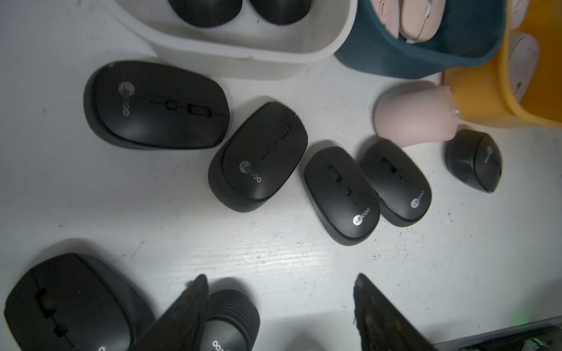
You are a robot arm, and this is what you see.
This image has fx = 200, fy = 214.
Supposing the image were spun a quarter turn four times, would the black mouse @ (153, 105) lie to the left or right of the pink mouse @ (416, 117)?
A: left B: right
A
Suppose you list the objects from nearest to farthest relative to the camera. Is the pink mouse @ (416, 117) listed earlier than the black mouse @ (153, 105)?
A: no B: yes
A
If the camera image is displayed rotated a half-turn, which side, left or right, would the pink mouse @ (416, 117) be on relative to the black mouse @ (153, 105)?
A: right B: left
B
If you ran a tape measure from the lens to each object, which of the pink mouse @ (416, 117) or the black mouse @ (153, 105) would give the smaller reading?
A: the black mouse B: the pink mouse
A
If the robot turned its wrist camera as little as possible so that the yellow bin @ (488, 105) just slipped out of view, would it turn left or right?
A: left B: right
A
